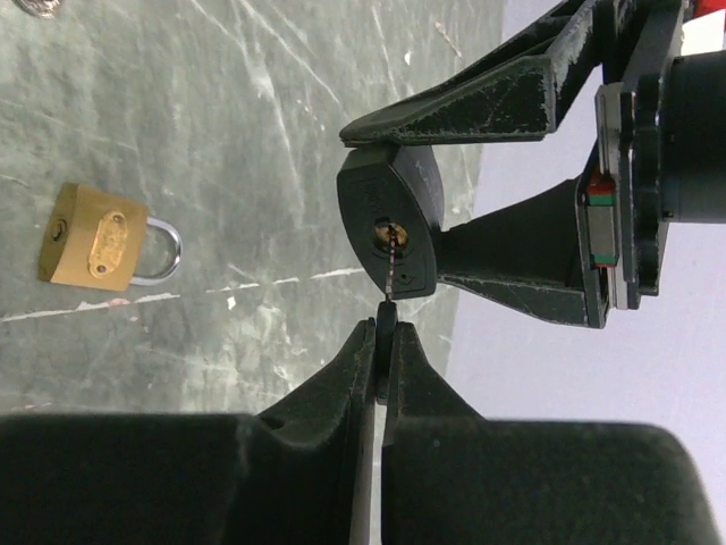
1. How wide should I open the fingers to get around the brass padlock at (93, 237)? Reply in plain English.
roughly 0.036 m
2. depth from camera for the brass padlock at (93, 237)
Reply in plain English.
It's about 0.182 m away.
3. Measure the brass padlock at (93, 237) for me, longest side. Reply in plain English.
That's around 0.060 m.
